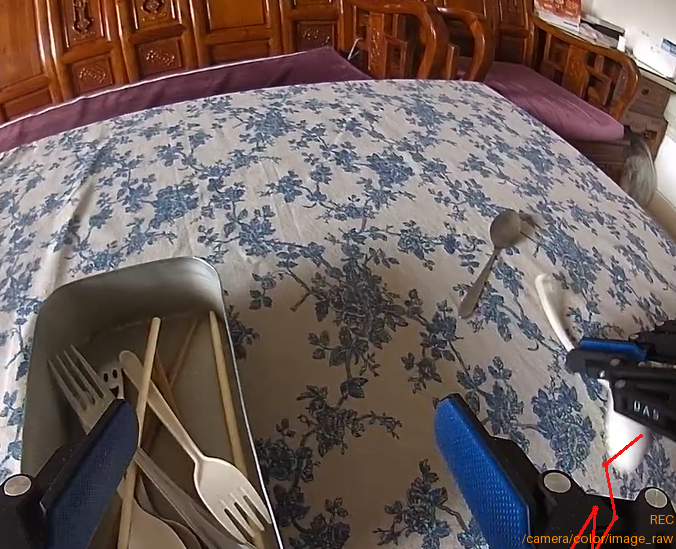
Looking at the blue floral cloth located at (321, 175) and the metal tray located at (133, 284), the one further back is the blue floral cloth.
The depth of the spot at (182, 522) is 0.172 m.
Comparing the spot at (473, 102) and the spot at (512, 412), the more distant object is the spot at (473, 102).
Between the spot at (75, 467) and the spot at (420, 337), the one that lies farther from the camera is the spot at (420, 337).
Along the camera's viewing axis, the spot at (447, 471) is 0.207 m out.
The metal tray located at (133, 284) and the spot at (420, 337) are 0.198 m apart.
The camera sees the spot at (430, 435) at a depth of 0.223 m.
